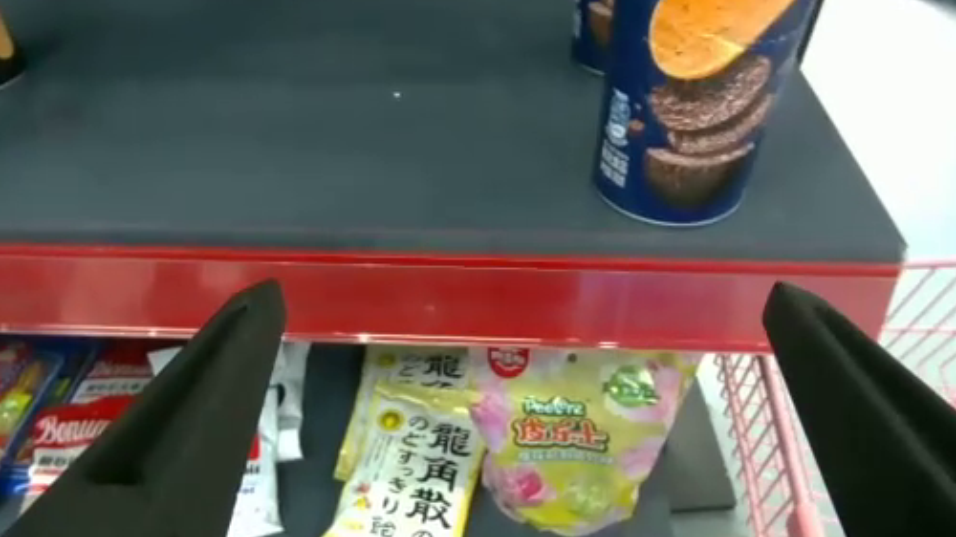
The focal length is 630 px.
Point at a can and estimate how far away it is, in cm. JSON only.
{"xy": [708, 33], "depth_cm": 20.3}
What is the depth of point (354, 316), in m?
0.27
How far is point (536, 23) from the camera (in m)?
0.42
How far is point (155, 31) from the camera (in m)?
0.42
